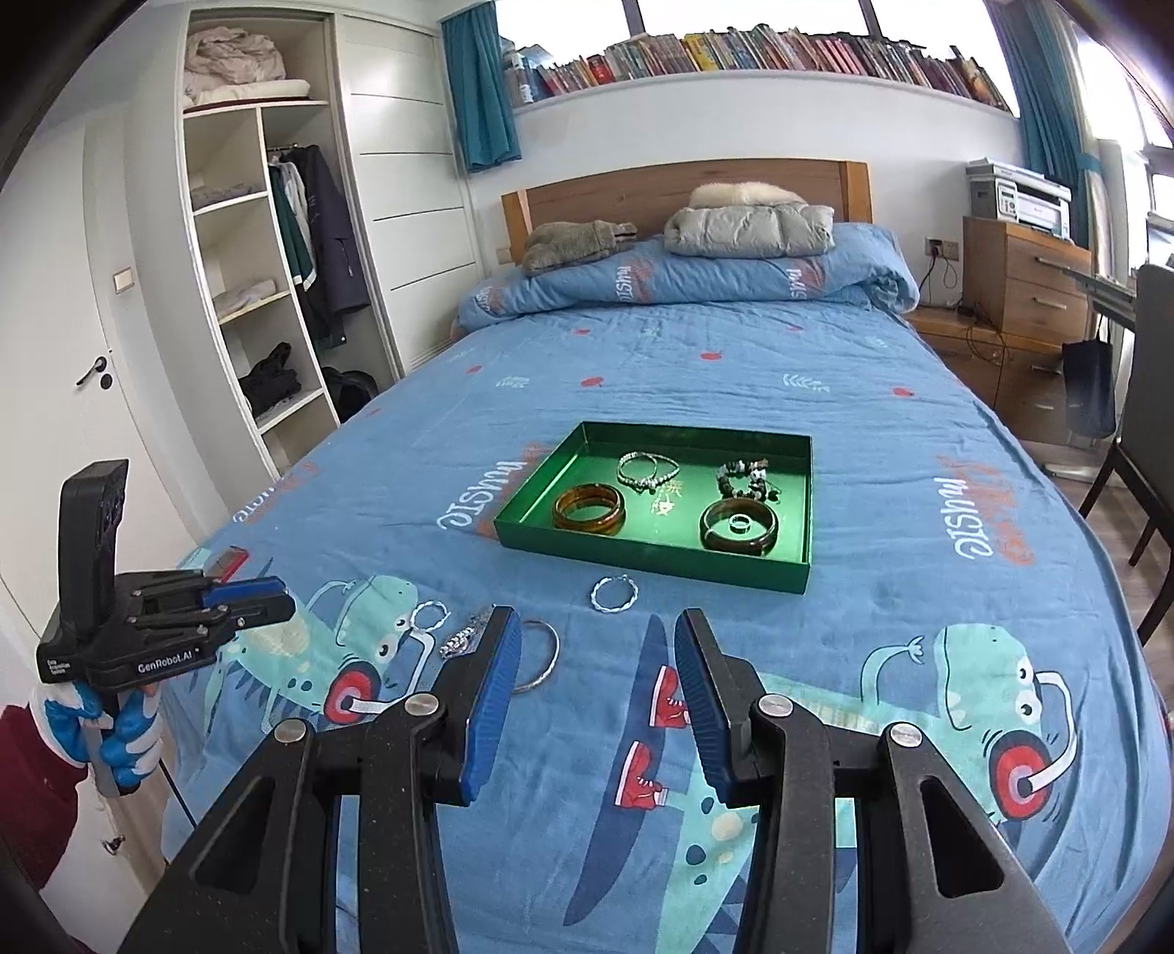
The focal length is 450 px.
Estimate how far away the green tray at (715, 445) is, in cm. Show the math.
Actual size: about 30.7 cm
Opposite edges: (528, 479), (811, 516)
Size in the image = sqrt((811 - 528)^2 + (516 - 479)^2) = 285 px
Distance from the camera = focal length * actual size / size in the image = 450 * 30.7 / 285 = 48.5 cm
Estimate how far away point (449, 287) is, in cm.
178.4
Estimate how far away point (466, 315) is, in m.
1.50
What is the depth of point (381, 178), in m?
1.27
